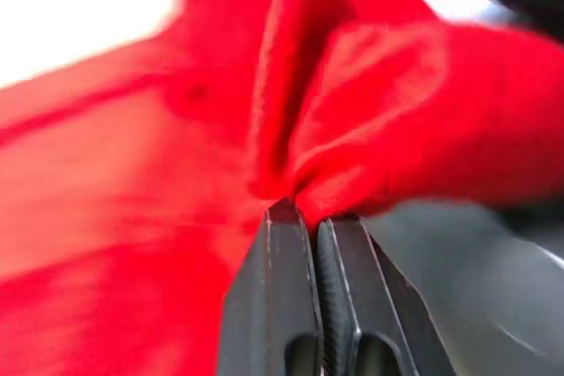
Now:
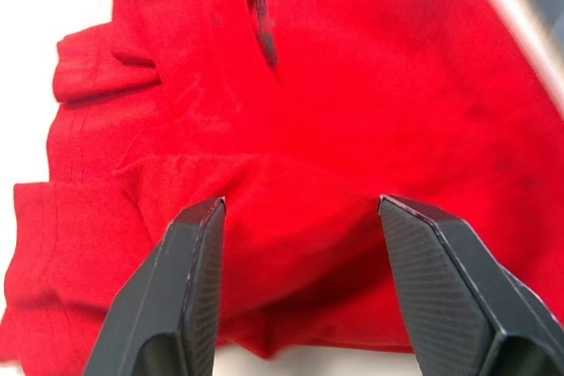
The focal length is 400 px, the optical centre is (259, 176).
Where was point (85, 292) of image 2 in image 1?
out of view
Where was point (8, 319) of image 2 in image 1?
out of view
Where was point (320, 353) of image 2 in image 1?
out of view
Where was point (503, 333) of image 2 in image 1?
on the gripper
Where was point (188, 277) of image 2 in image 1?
on the gripper
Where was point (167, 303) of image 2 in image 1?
on the gripper
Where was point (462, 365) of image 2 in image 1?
on the gripper
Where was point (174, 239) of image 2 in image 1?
on the gripper
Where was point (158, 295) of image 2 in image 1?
on the gripper
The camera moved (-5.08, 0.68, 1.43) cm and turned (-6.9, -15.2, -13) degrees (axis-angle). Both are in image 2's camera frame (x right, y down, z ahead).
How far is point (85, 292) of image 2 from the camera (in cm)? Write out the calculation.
Match in image 1: out of view, so can't triangulate
Depth ≈ 13.4 cm
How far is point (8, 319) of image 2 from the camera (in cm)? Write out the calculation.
Match in image 1: out of view, so can't triangulate
Depth ≈ 14.7 cm
